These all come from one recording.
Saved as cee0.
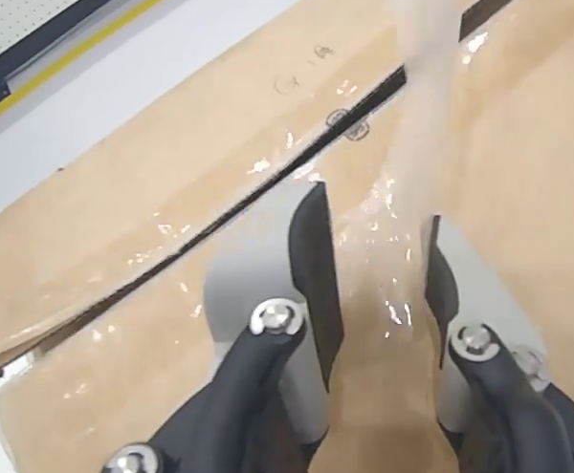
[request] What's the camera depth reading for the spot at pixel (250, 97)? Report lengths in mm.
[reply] 217
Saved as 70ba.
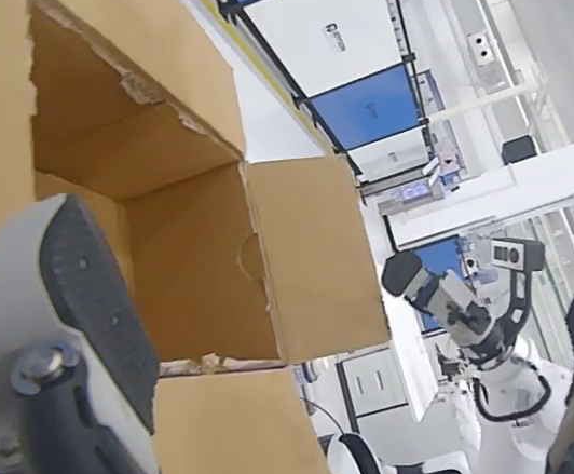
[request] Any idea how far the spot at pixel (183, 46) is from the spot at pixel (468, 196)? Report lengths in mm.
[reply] 6158
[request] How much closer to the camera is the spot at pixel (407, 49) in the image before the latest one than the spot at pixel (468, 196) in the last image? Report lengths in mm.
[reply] 5989
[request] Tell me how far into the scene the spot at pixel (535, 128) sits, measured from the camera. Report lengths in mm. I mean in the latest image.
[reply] 6391
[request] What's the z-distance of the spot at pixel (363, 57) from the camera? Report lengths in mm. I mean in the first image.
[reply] 192
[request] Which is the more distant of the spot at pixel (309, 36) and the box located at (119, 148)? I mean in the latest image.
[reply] spot at pixel (309, 36)
